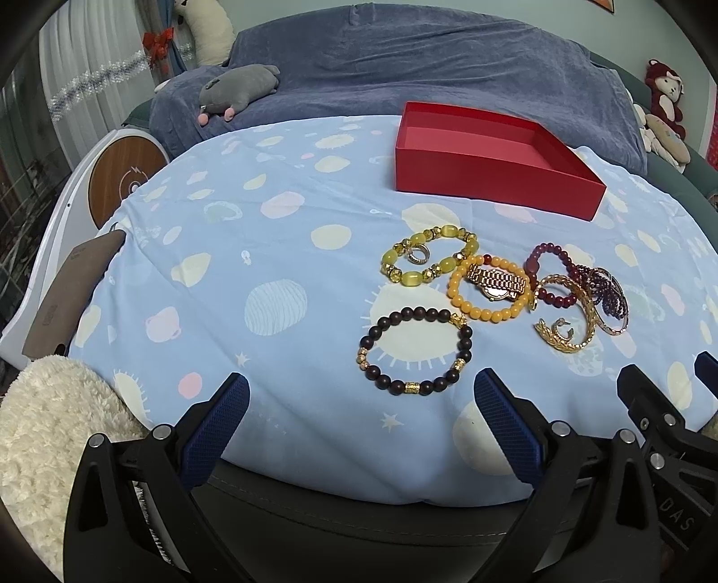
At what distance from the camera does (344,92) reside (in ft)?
3.028

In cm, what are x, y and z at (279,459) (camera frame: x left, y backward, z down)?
(4.3, -12.3, 9.0)

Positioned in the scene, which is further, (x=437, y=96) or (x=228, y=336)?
(x=437, y=96)

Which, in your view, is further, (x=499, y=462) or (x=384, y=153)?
(x=384, y=153)

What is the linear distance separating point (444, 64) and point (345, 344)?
1.361 meters

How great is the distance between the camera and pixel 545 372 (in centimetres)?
13.8

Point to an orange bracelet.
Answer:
(476, 310)

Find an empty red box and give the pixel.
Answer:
(494, 180)

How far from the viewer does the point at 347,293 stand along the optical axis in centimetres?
19.1

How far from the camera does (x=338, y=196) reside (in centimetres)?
27.4

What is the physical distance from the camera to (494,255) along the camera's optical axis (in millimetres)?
205

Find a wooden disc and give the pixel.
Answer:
(121,180)

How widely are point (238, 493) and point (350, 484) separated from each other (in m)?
0.066

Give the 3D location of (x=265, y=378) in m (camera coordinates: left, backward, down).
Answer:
(0.056, -0.153, 0.052)

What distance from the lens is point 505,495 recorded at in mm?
98

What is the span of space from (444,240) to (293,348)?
14.7 cm

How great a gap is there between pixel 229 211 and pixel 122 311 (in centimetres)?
16.2

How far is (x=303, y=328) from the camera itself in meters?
0.174

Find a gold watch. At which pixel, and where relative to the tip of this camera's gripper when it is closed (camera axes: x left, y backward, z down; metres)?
[496, 280], offset (-0.097, -0.047, -0.042)

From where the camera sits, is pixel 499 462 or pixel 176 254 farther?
pixel 176 254

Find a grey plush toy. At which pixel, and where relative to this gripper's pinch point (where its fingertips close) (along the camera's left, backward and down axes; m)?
[238,88], offset (0.512, -0.720, -0.896)

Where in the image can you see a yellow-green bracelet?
[388,257]

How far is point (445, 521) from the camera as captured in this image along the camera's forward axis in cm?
9.8
